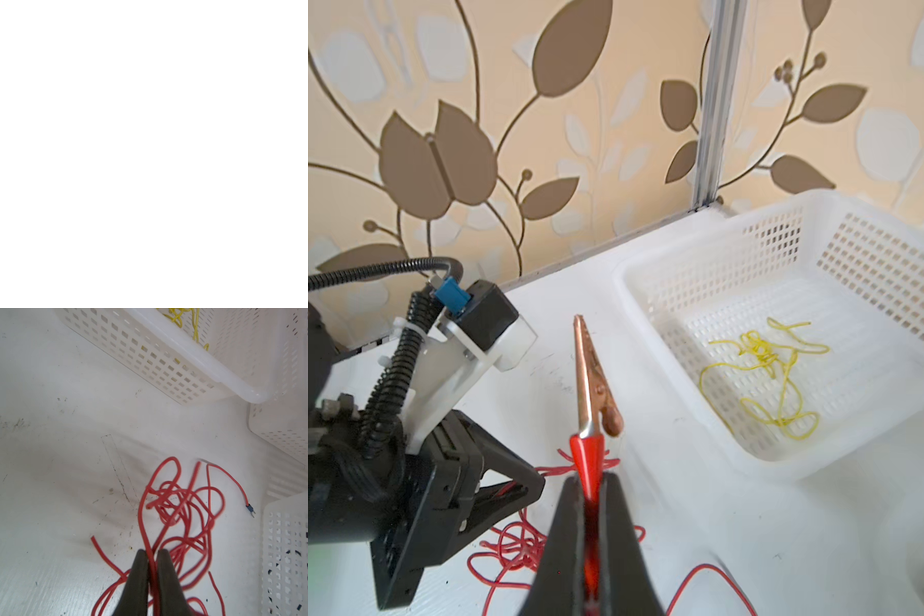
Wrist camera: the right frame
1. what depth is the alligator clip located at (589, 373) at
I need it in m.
0.103 meters
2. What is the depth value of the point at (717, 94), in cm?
59.4 centimeters
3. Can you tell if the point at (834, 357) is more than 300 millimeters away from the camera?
Yes
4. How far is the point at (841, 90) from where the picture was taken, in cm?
45.7 centimeters
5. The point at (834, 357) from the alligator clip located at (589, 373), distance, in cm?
43.0 centimeters
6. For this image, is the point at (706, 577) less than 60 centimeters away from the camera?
Yes
